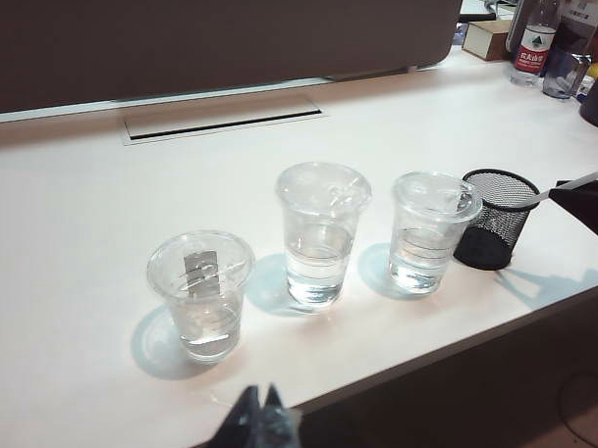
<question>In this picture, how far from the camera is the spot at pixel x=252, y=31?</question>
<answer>0.886 metres.</answer>
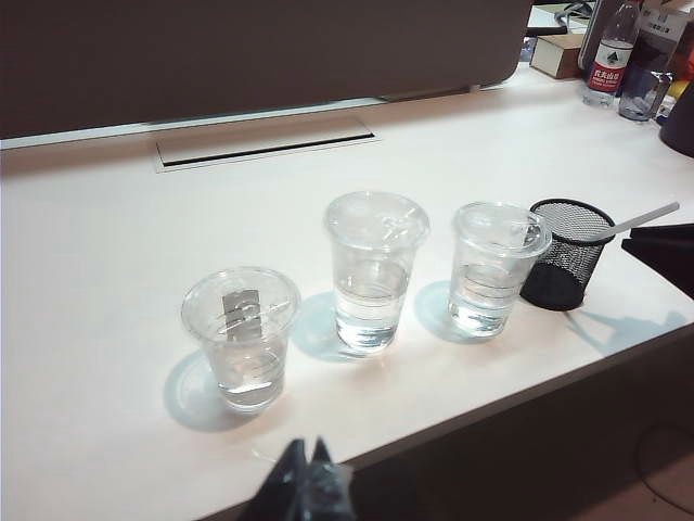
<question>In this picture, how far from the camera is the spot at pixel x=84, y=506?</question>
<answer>0.377 metres.</answer>
